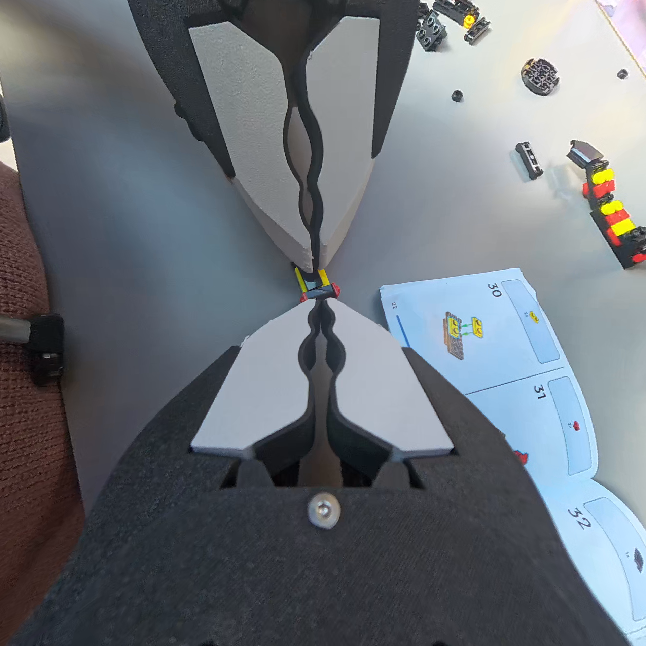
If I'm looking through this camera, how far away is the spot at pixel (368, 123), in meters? roughly 0.106m
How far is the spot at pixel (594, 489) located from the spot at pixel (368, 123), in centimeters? roughly 22.6cm
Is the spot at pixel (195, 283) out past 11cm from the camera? yes
